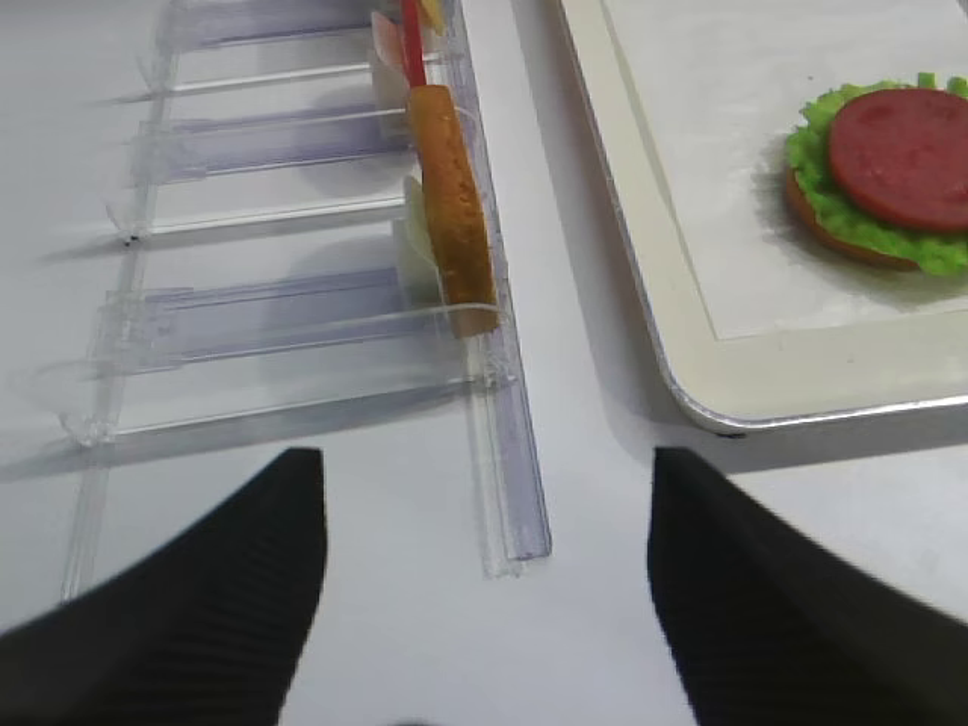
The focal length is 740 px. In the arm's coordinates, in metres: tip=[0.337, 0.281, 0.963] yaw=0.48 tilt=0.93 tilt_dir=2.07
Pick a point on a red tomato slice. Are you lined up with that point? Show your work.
Red tomato slice: pixel (899, 139)
Spot straight below the gripper: (498, 652)
Error right in the image ≈ 0.185 m
Error up in the image ≈ 0.209 m
Image right, in the arm's axes = (cos(yaw), sin(yaw)) = (cos(0.48), sin(0.48)) = (0.887, 0.462)
Image up, in the arm's axes = (-sin(yaw), cos(yaw)) = (-0.462, 0.887)
Move = error right × image right + error up × image up = 0.185 × (0.887, 0.462) + 0.209 × (-0.462, 0.887) = (0.068, 0.271) m
Target = tip + move = (0.337, 0.281) + (0.068, 0.271) = (0.405, 0.552) m
Distance to move = √(0.068² + 0.271²) = 0.279 m
Lined up (within 0.02 m)? 0.279 ≥ 0.02, so no
